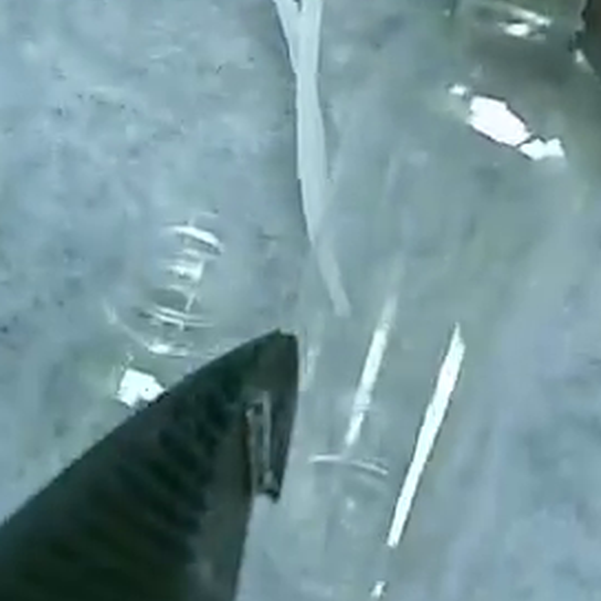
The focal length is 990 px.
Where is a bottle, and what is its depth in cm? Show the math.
Location: (476, 144)
Edges: (324, 231), (523, 300)
Apparent span = √((523 − 324)² + (300 − 231)²) = 211 px
Real span ≈ 3.9 cm
Depth = focal length × real span / apparent span = 990 × 3.9 / 211 = 18.3 cm
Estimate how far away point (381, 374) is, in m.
0.190
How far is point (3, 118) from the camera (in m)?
0.176
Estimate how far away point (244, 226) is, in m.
0.181
